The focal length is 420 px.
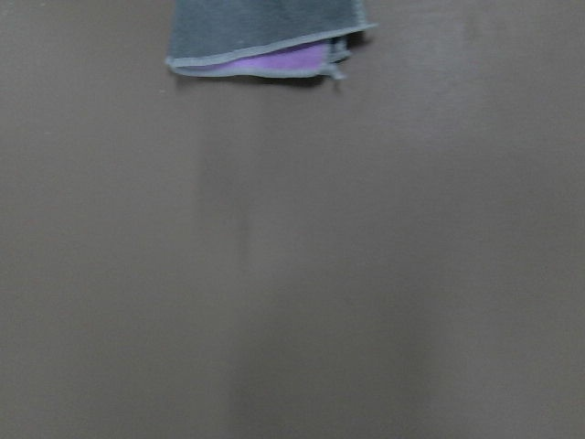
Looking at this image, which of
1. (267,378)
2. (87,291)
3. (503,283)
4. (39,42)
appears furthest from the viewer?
(39,42)

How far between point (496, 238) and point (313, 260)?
11.1cm

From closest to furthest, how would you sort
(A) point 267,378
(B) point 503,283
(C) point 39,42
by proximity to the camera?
(B) point 503,283 → (A) point 267,378 → (C) point 39,42

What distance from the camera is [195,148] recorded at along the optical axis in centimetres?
29.3

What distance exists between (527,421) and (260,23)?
292mm

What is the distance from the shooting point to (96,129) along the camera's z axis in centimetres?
30.9

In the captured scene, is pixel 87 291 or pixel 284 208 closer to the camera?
pixel 284 208

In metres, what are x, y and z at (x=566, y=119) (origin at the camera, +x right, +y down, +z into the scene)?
(0.161, -0.058, 0.249)

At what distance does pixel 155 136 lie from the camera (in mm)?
299

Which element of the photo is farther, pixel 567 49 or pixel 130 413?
pixel 130 413

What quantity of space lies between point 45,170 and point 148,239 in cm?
10.0

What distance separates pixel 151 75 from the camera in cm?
30.3

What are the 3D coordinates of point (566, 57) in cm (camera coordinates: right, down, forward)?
(16.2, -9.6, 25.1)

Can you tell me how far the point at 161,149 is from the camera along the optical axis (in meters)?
0.298

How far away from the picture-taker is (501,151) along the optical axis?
0.835ft

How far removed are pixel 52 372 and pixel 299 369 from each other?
0.181m

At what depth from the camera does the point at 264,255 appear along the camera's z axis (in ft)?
0.914

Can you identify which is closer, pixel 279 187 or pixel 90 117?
pixel 279 187

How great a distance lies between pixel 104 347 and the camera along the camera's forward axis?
29.6 cm

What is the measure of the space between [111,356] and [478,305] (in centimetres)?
24.5

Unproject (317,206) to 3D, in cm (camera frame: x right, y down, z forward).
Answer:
(1.6, -0.8, 27.4)

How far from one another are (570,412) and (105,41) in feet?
1.276

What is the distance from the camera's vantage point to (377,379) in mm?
260
